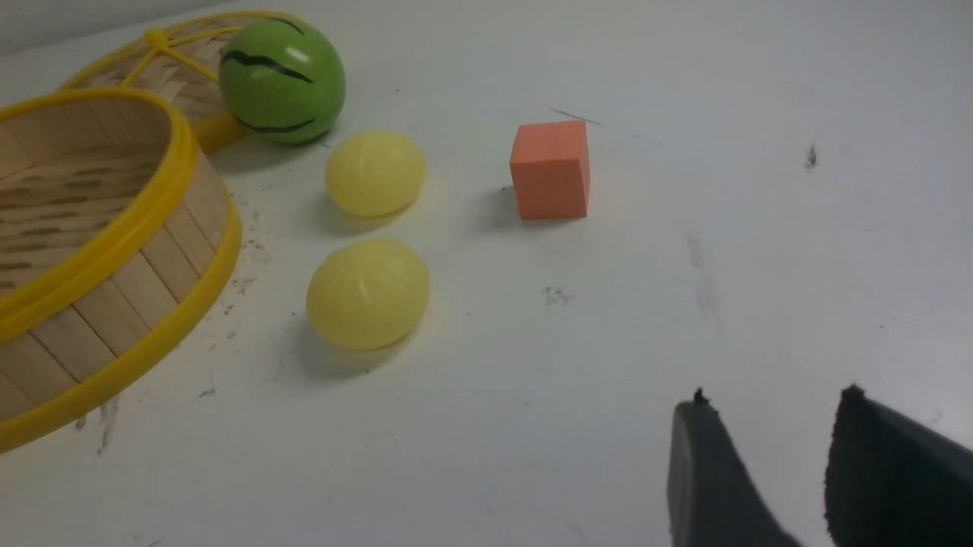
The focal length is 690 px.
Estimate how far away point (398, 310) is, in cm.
29.3
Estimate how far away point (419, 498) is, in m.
0.250
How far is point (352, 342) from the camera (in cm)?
29.5
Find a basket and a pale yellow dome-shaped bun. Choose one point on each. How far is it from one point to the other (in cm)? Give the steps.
Basket: pixel (119, 221), depth ≈ 30.4 cm
Pale yellow dome-shaped bun: pixel (369, 282), depth ≈ 29.0 cm
Offset in the image plane ≈ 11.5 cm
Depth offset = 30.4 − 29.0 = 1.4 cm
Total distance = √(offset in the image plane² + depth offset²) = √(11.5² + 1.4²) = 11.6 cm
